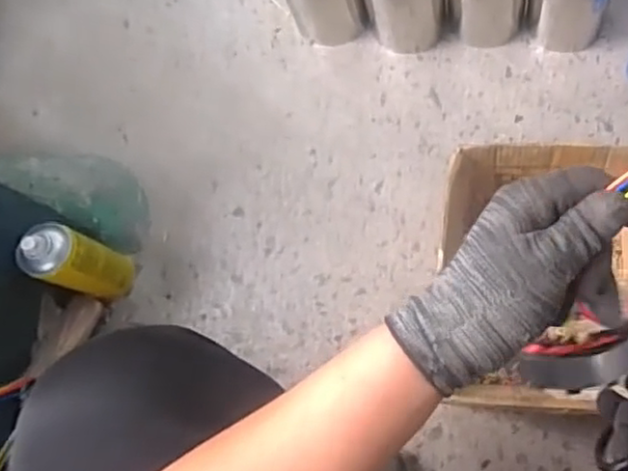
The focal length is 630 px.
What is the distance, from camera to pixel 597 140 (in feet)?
2.79

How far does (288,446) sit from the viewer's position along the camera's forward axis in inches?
13.25

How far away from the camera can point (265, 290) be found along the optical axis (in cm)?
89.8

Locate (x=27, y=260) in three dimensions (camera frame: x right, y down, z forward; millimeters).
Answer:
(-302, 23, 791)

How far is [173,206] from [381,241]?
0.988ft

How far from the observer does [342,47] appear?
97.6 centimetres

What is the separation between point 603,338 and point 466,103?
56.8 cm

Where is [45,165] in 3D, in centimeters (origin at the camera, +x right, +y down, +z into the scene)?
(-37.5, -10.7, 103.3)

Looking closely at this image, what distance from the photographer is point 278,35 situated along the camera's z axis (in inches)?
39.89

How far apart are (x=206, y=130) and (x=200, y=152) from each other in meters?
0.04

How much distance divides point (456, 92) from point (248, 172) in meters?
0.33

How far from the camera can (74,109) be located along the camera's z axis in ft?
3.40

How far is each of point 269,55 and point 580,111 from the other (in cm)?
48.3

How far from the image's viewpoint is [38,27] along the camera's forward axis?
109.3 cm

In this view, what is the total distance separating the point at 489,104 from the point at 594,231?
62.4 centimetres

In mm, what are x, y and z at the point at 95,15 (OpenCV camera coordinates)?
(-332, -353, 1089)

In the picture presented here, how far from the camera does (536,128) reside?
34.41 inches

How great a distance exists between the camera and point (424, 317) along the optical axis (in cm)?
33.9
